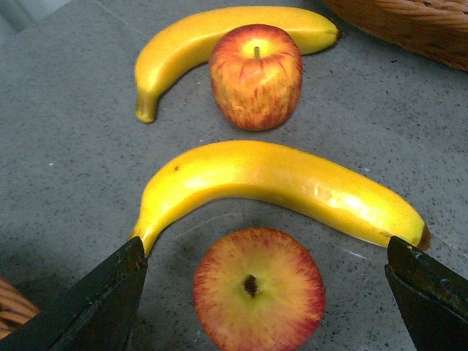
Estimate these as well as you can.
If the gripper had to move its fingertip point to the inner banana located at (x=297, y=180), what x, y, z displacement in mm along the camera axes (x right, y down, z forward) would that be?
Answer:
31, -21, 81
With the camera at the origin and axes x right, y down, z forward, what are the coordinates of the apple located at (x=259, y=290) in mm?
Answer:
12, 52, 136
